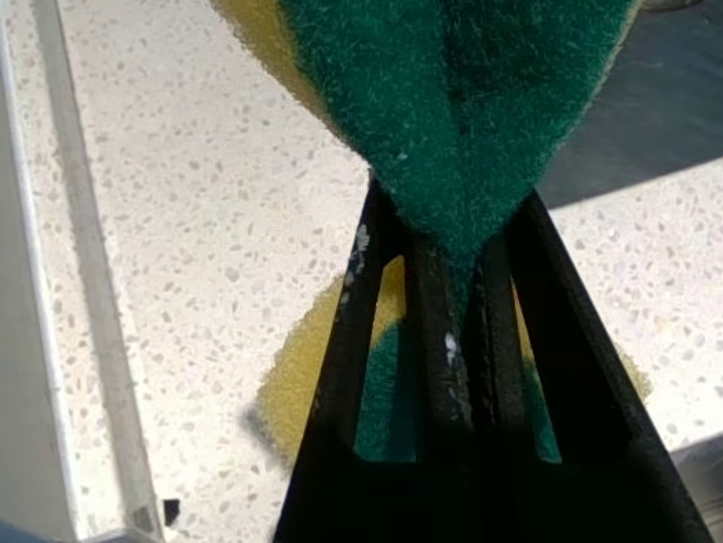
* **straight-line distance point [229, 259] to point [40, 159] (cm):** 8
* **point [95, 385] camera distance (cm):** 28
* **foreground pick, point [99, 485] vs point [208, 463]:** point [99, 485]
* **point [99, 485] to point [208, 463] straight line (cm):** 5
* **range to point [179, 528] (cm):** 30
* **point [219, 436] camera distance (cm):** 32
* **depth of point [40, 159] (cm):** 33
